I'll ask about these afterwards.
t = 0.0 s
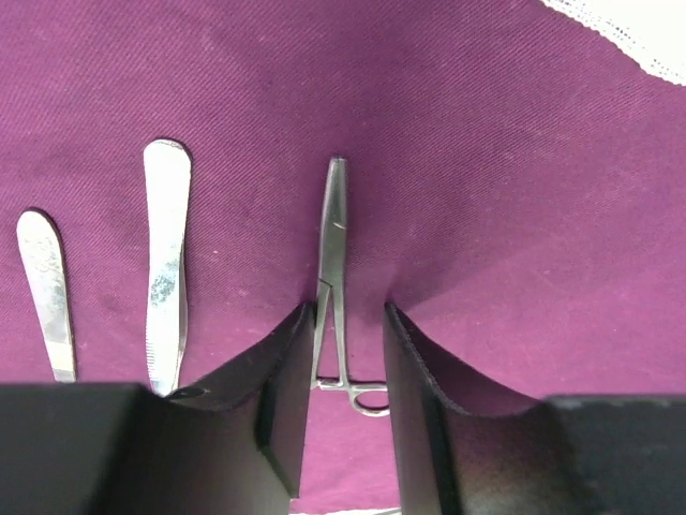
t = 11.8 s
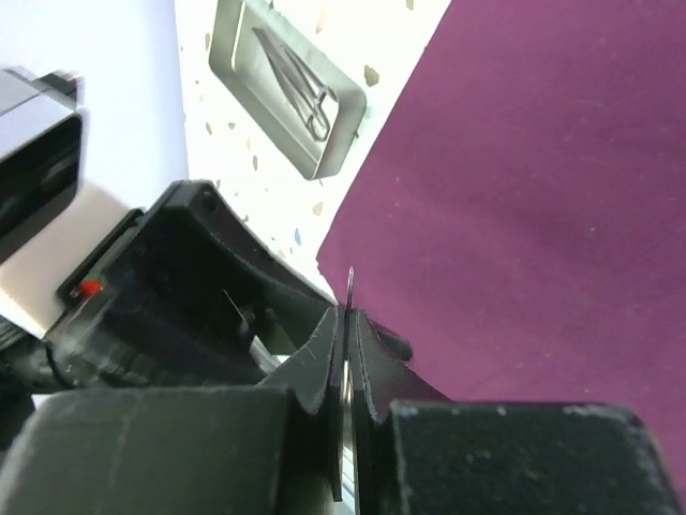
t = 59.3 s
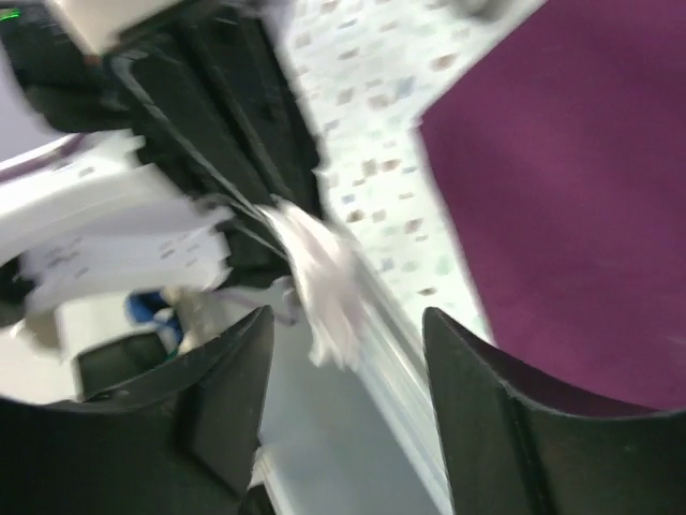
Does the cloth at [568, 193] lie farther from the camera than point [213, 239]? No.
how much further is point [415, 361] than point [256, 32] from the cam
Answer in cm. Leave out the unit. 31
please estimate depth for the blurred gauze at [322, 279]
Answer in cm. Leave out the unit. 17
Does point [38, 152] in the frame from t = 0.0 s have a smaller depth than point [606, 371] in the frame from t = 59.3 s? Yes.
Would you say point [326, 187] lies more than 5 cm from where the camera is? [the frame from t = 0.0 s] Yes.
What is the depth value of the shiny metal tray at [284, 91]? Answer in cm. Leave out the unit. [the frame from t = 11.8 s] 41
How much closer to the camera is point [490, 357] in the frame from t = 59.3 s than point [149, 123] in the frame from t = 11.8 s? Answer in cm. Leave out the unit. 51
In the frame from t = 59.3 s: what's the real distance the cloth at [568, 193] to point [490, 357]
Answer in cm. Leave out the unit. 27
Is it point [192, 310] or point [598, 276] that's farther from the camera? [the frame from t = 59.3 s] point [192, 310]
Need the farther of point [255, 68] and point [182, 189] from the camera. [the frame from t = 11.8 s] point [255, 68]
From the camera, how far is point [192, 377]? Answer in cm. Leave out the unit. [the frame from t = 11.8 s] 14
